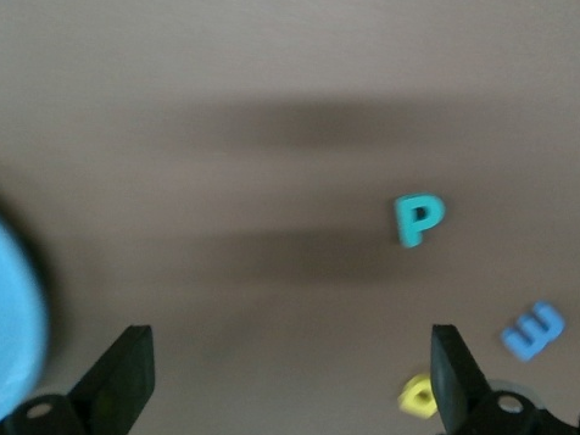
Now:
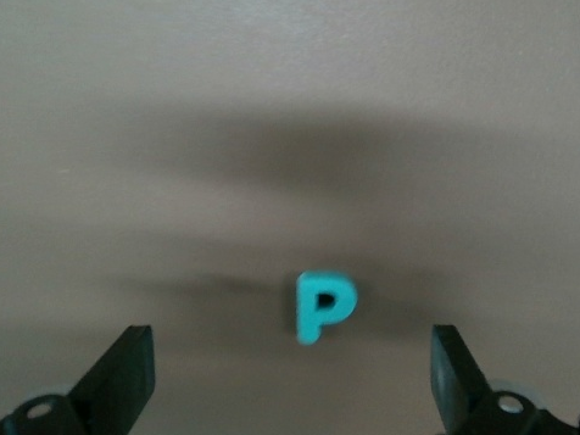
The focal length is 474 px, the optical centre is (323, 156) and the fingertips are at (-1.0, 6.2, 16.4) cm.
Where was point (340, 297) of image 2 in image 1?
[431, 209]
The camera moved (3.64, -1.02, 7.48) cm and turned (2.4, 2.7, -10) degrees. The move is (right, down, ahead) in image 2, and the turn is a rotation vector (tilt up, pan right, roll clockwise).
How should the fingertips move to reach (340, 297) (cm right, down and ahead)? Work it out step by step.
In image 1: (431, 209)
Lens distortion: small
With the camera's turn undone = (431, 209) rotated by (-2.4, -2.7, 10) degrees = (396, 245)
Parallax in x = 396 − 340 = 56 px
Pixels from centre = 396 − 323 = 73 px
Depth = (focal length × move right − pixels from centre × move ahead) / parallax = (474 × 3.64 − 73 × 7.48) / 56 = (1725.36 − 546.04) / 56 = 1179.32 / 56 = 21.1 cm
Right of the camera = (x − centre x) × depth / focal length = (340 − 323) × 21.1 / 474 = 0.8 cm
Down from the camera = (y − centre y) × depth / focal length = (297 − 156) × 21.1 / 474 = 6.3 cm
From the fingertips = (right, down, depth) − fingertips = (0.8, 6.3, 21.1) − (-1.0, 6.2, 16.4) = (1.8, 0.1, 4.7) cm
Between the fingers? no
